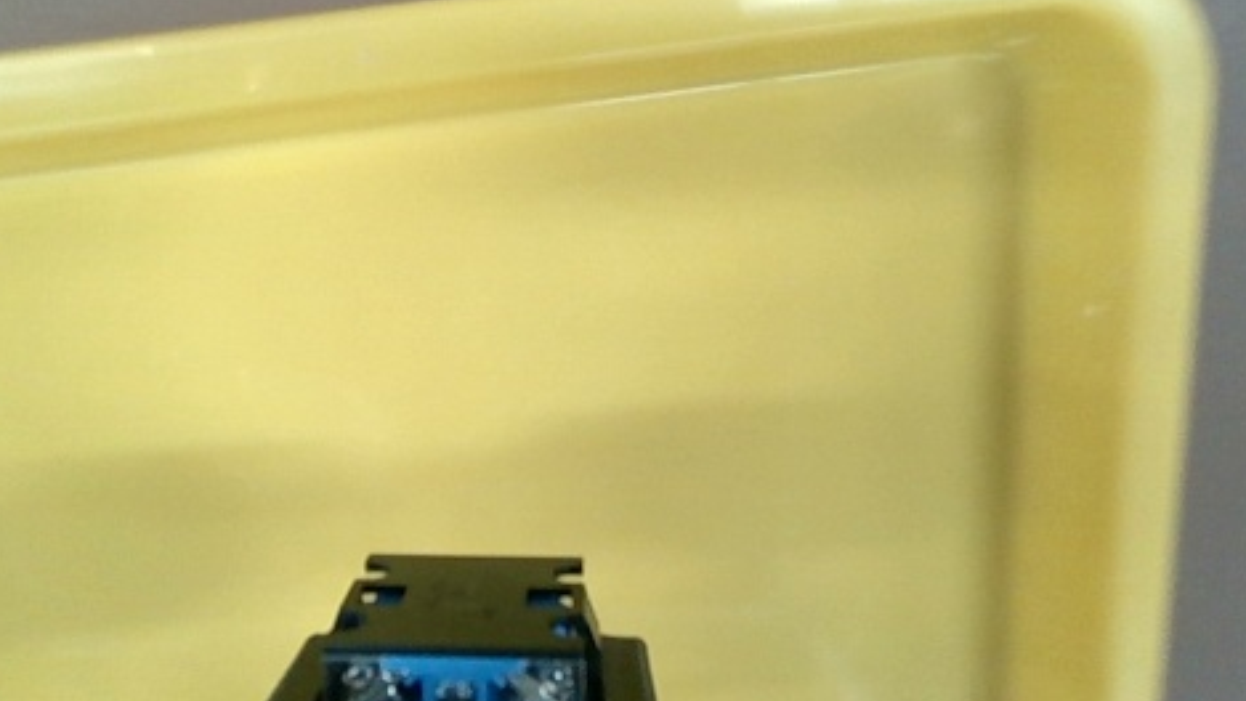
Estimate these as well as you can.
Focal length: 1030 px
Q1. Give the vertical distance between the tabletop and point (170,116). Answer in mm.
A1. 21

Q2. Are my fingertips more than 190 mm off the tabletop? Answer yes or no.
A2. no

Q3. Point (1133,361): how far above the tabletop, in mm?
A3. 22

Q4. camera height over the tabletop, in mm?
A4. 222

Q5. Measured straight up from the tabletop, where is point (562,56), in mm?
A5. 17

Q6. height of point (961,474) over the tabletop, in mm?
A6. 0

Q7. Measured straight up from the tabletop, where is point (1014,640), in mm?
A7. 0

